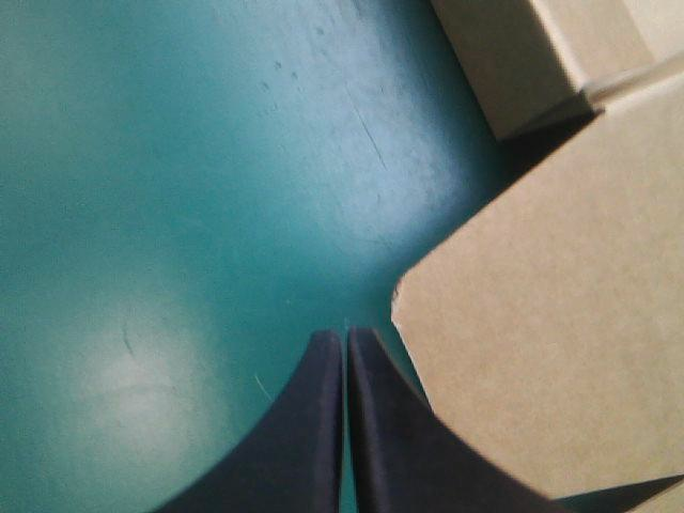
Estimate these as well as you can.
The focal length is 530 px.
distance from camera to the surface at (220, 221) = 29 cm
3D dist the surface at (220, 221) to the surface at (358, 77) = 11 cm
shallower of the surface at (406, 435) and the surface at (306, 159) = The surface at (406, 435)
real distance the surface at (294, 299) to the surface at (406, 435) = 21 cm
distance the surface at (157, 395) to the surface at (306, 159) = 15 cm
the surface at (294, 299) camera distance = 28 cm
depth to the surface at (358, 77) = 29 cm
nearest to cam (the surface at (157, 395)|the surface at (535, 114)) = The surface at (535, 114)
